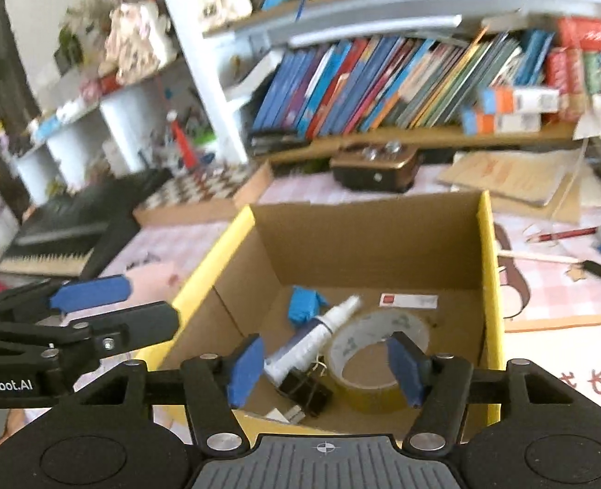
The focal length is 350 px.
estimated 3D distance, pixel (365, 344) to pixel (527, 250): 22.6 cm.
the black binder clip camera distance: 27.6 cm.
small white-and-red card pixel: (407, 301)
